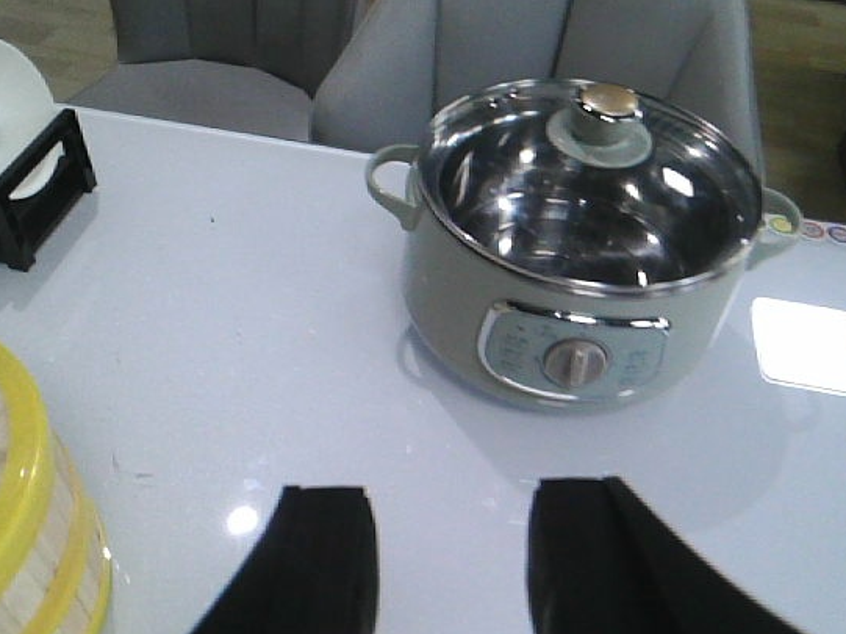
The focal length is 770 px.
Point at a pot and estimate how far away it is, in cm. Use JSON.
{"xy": [612, 309], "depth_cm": 46.5}
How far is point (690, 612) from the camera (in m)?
0.079
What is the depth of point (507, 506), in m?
0.512
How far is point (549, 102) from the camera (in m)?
0.566
